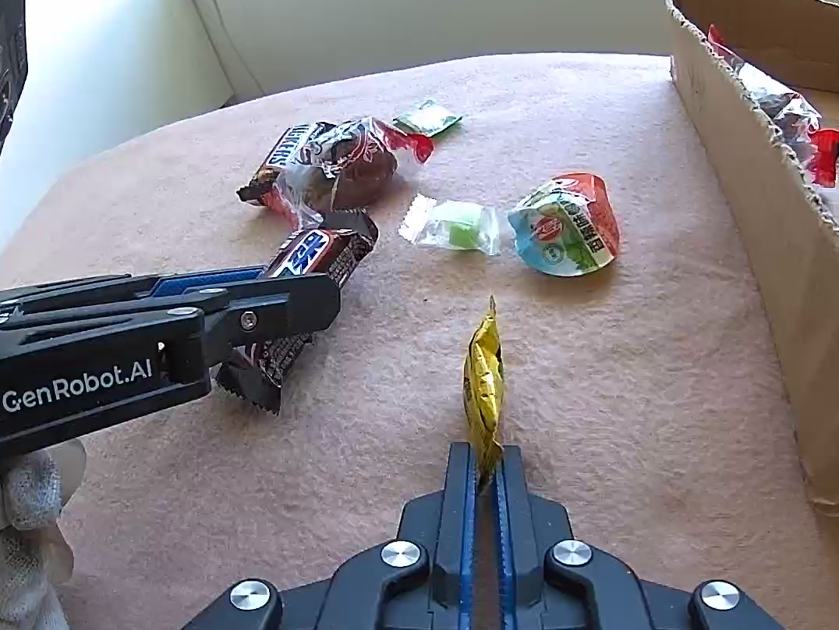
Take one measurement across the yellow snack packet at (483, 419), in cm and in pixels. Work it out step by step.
True size ≈ 4.5 cm
Opposite edges: (483, 317), (483, 483)
Size in pixels = 483 - 317 = 166 px
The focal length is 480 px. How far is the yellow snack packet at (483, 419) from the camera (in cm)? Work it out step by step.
Depth = focal length * true size / size in pixels = 480 * 4.5 / 166 = 13.0 cm
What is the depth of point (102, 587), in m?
0.117
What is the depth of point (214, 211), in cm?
24.0
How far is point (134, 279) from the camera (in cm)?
13.7
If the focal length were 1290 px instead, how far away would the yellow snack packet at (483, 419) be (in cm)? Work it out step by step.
Depth = focal length * true size / size in pixels = 1290 * 4.5 / 166 = 35.0 cm
